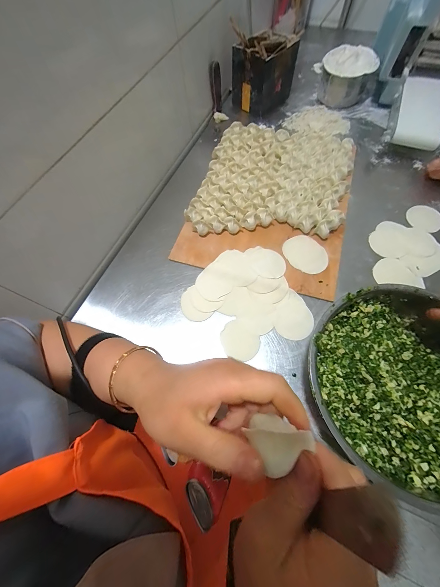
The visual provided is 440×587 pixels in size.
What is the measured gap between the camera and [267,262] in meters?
0.479

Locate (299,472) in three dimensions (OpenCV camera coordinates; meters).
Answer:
(0.048, 0.109, 0.139)

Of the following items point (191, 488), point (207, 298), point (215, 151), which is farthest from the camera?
point (215, 151)

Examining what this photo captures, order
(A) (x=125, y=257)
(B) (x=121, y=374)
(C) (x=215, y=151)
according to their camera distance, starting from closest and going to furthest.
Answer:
(B) (x=121, y=374) < (A) (x=125, y=257) < (C) (x=215, y=151)

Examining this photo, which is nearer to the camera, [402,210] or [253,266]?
[253,266]

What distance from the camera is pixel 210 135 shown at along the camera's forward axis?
0.673 metres

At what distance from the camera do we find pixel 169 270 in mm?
500

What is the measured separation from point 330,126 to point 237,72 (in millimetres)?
306

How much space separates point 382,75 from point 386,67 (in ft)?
0.055

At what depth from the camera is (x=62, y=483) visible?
164 millimetres

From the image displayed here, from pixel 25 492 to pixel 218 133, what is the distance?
82.4cm

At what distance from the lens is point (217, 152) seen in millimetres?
604

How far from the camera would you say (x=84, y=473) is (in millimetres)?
180

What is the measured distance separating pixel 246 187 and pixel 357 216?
0.269 metres

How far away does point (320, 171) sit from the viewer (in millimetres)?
550

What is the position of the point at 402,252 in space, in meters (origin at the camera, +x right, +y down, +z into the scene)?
(0.389, -0.088, 0.486)

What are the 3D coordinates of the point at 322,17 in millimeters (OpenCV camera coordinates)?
(402, -1079, 891)

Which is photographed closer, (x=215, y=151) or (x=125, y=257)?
(x=125, y=257)

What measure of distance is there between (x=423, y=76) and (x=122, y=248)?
0.948 m

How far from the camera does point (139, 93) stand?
0.442m

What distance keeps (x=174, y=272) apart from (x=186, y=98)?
464 mm

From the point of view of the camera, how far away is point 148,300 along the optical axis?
1.552 feet

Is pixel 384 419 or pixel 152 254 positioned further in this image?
pixel 152 254
